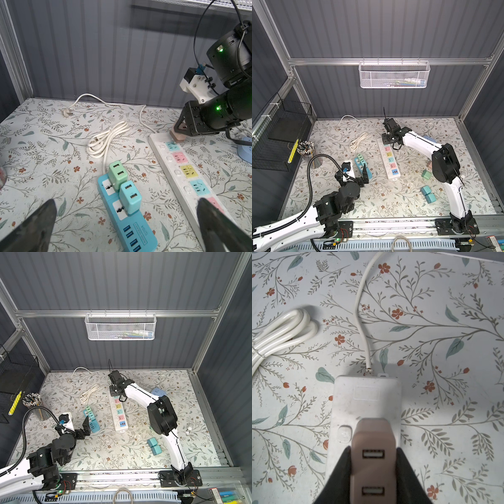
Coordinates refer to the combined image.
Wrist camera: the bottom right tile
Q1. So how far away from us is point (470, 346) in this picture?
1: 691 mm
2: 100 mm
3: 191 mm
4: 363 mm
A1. 3

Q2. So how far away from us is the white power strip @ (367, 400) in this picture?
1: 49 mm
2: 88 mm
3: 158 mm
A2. 3

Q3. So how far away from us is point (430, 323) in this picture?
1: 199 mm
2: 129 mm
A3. 1

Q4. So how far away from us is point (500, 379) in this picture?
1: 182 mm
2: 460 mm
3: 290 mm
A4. 1

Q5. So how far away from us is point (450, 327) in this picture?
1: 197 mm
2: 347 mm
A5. 1

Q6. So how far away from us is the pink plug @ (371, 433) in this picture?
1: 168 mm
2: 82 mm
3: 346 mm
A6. 2

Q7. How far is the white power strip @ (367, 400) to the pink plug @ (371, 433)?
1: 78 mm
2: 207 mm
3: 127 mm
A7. 1

